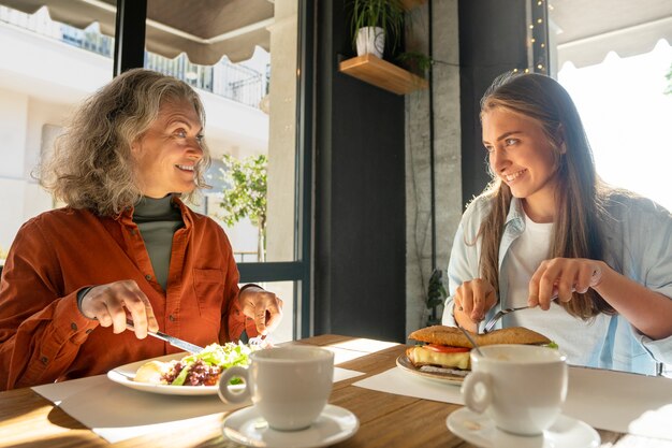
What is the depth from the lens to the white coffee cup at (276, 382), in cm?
59.2
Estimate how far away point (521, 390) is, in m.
0.56
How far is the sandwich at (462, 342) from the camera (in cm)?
93.9
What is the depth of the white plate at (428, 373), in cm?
88.2
